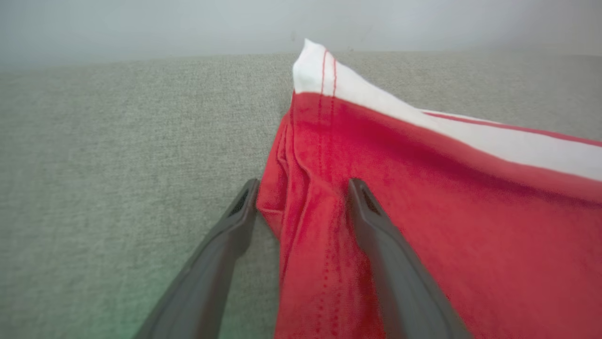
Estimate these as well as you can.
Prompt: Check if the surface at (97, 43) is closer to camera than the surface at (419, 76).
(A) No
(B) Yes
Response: A

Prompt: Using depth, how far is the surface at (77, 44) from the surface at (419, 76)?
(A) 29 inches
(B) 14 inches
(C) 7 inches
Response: B

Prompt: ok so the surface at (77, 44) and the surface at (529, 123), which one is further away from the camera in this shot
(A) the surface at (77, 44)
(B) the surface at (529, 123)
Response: A

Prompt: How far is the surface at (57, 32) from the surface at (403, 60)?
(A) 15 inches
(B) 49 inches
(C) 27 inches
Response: A

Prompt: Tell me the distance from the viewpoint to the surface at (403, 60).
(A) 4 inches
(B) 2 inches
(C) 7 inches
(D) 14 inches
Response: C

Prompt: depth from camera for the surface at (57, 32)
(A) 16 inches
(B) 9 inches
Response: B

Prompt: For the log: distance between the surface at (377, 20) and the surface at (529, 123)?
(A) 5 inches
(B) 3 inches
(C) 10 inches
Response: C

